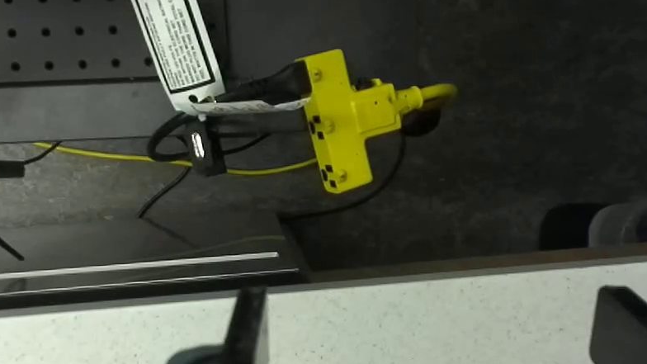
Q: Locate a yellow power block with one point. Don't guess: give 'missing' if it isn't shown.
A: (344,120)
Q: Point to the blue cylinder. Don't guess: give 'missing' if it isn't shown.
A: missing
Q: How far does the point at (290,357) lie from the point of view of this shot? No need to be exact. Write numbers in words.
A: Eighteen inches.
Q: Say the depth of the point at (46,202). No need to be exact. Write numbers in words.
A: Fifty-three inches.
